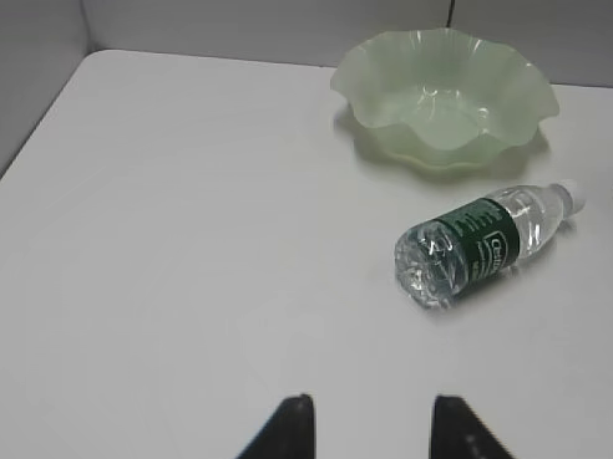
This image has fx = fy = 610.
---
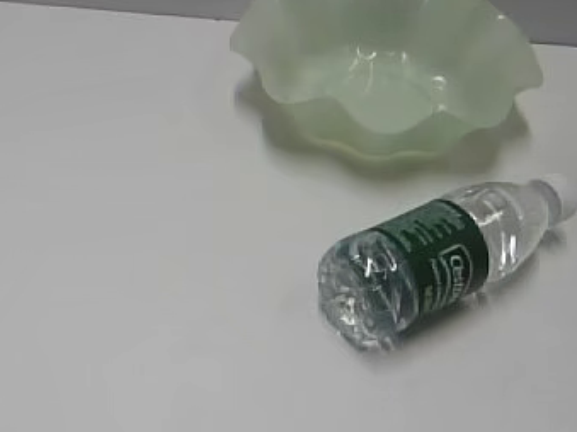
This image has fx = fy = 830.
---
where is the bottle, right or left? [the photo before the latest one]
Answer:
right
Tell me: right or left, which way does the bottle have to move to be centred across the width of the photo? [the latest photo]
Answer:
left
